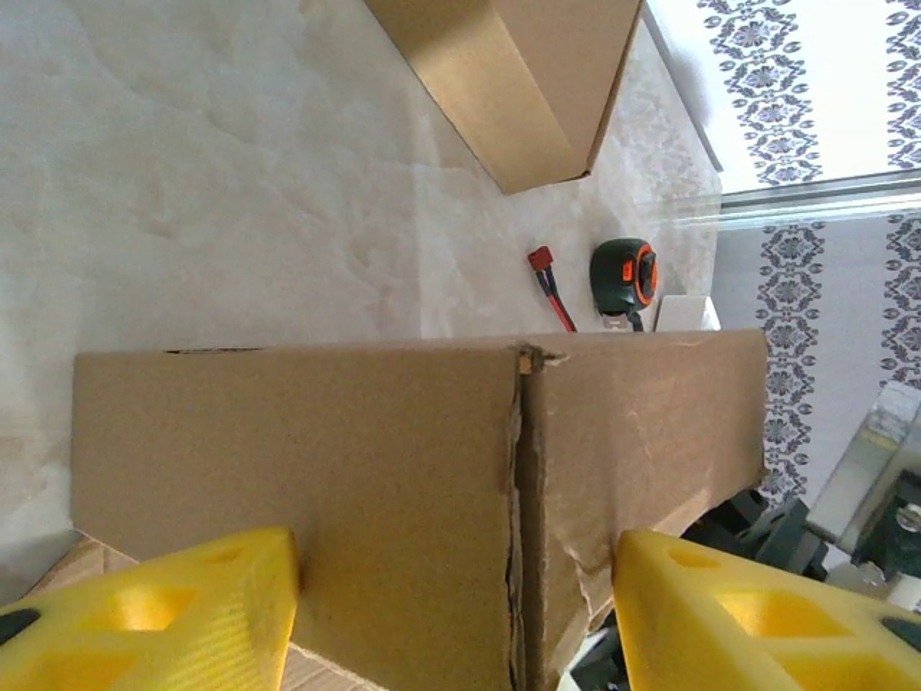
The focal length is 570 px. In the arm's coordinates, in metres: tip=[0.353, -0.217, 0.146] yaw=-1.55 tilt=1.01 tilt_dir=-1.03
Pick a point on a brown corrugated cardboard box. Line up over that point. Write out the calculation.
Brown corrugated cardboard box: at (458, 482)
Where the gripper would land: (455, 556)
Gap right in the image ≈ -0.014 m
Gap up in the image ≈ 0.017 m
Image right, in the arm's axes = (cos(yaw), sin(yaw)) = (cos(-1.55), sin(-1.55)) = (0.021, -1.000)
Image up, in the arm's axes = (-sin(yaw), cos(yaw)) = (1.000, 0.021)
Move = gap right × image right + gap up × image up = -0.014 × (0.021, -1.000) + 0.017 × (1.000, 0.021) = (0.017, 0.014) m
New position = tip + move = (0.353, -0.217) + (0.017, 0.014) = (0.370, -0.203) m
Distance to move = √(0.017² + 0.014²) = 0.022 m
Already lined up (within 0.02 m)? 0.022 ≥ 0.02, so no
